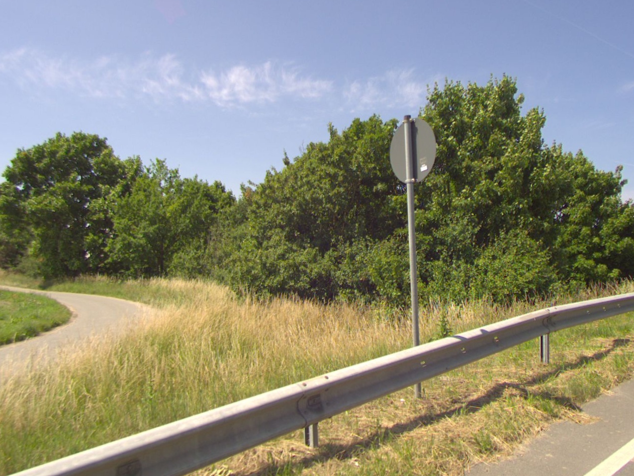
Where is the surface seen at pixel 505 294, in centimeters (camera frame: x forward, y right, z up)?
(1438, 537, -156)

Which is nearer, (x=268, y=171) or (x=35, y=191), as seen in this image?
(x=268, y=171)

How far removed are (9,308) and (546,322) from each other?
24171 mm

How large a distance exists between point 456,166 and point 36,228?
119ft

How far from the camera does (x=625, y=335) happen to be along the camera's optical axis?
27.4ft

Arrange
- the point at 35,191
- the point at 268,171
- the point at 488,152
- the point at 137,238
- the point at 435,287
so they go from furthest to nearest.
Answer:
the point at 35,191 > the point at 137,238 > the point at 268,171 > the point at 488,152 > the point at 435,287

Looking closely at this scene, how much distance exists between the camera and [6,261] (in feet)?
152

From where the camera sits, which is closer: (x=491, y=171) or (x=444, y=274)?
(x=444, y=274)

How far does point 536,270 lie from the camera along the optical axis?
17040 millimetres

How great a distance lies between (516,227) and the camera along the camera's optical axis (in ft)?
54.2

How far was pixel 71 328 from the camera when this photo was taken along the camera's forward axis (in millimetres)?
15970

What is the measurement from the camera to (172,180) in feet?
114

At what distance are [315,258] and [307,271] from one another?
2.22ft

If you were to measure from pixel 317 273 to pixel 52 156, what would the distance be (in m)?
29.0

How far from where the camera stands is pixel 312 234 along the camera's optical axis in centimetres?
2283

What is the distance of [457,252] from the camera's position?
16596 millimetres

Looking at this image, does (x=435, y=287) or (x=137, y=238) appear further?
(x=137, y=238)

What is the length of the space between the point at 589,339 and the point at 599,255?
22.5m

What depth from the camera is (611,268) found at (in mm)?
27497

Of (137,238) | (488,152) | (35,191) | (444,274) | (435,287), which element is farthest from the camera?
(35,191)

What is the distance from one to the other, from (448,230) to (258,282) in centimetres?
638

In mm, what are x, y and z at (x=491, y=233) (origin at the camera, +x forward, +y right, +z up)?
(17411, 6026, 160)

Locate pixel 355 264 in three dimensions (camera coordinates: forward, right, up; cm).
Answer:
(1634, 125, -84)
